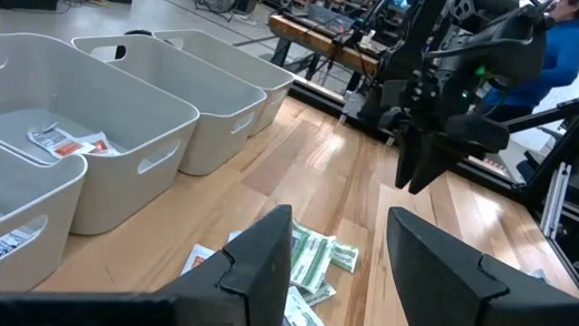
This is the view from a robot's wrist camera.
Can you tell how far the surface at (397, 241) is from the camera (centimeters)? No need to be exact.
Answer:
Roughly 9 cm from the viewpoint.
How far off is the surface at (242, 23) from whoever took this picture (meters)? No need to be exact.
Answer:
3.96 m, roughly.
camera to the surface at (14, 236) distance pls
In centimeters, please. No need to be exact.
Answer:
Looks like 23 cm.
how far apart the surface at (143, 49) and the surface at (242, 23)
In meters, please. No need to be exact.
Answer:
My estimate is 3.73 m.
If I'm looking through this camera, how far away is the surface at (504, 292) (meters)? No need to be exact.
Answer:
It's roughly 0.06 m from the lens.
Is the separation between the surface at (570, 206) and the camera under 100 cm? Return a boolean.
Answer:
True
